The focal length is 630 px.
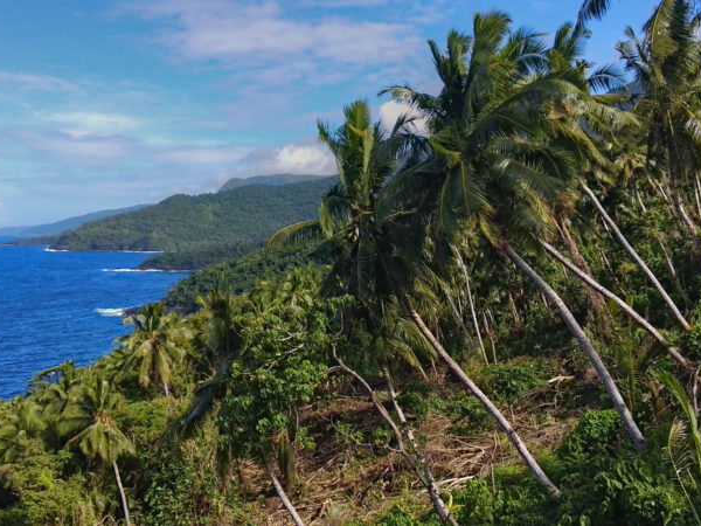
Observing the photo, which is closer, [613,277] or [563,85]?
[563,85]

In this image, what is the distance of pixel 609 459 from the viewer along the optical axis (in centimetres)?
1198

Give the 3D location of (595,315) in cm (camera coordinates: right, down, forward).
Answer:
(777, 165, 2023)

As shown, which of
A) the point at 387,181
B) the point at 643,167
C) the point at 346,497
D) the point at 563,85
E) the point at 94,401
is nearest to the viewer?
the point at 563,85

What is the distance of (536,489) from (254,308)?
13.1 metres

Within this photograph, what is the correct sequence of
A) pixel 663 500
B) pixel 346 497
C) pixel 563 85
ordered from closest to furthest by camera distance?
1. pixel 663 500
2. pixel 563 85
3. pixel 346 497

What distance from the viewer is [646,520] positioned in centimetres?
977

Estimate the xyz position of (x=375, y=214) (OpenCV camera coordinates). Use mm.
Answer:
(560, -1091, 14146)

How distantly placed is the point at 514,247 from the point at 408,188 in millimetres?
4044

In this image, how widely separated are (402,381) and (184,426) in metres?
12.0

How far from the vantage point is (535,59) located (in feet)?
51.3

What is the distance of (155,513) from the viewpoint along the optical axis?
74.3 feet

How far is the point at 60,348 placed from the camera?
7547cm

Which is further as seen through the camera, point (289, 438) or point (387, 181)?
point (289, 438)

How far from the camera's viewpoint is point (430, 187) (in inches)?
553

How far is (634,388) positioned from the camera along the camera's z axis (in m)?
14.8

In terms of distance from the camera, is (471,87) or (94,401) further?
(94,401)

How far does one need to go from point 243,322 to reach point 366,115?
6.62 metres

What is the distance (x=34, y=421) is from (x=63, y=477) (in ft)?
10.0

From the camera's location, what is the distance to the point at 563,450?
1546 centimetres

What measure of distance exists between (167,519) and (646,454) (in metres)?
17.0

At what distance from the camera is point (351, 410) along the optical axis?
2480 cm

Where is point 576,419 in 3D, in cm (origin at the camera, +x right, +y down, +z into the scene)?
(669, 463, 1886)
